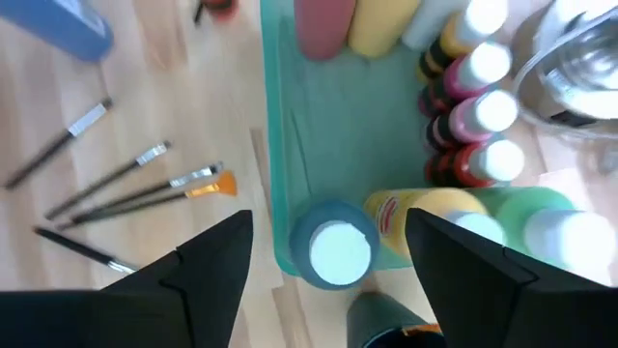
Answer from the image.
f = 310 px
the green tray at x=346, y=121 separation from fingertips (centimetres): 21.3
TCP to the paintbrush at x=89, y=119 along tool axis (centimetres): 21.0
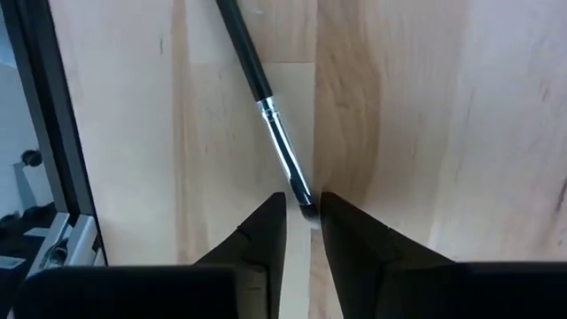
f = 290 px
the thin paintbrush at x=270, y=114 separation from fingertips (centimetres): 3.8
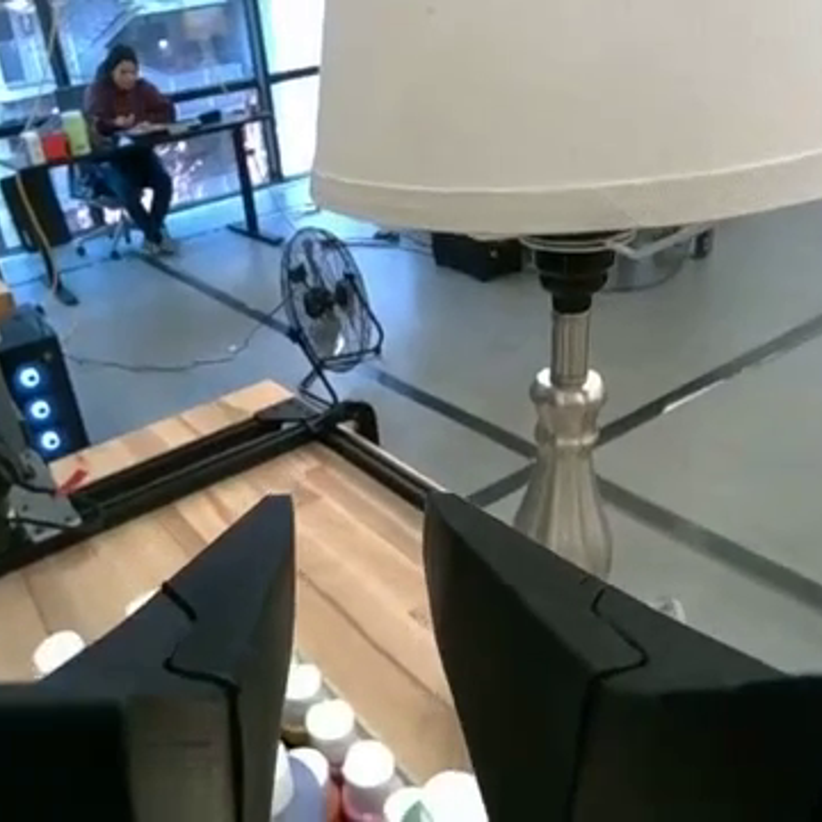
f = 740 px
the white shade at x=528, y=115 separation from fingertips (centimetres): 18.4
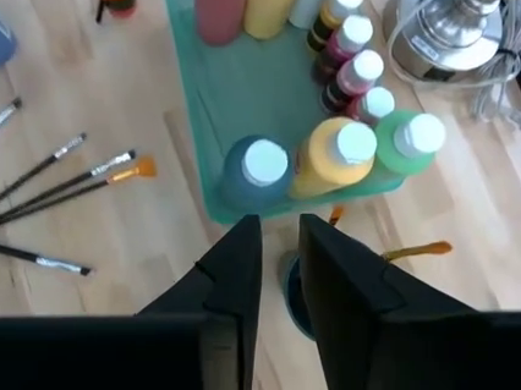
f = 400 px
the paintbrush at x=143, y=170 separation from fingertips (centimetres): 31.5
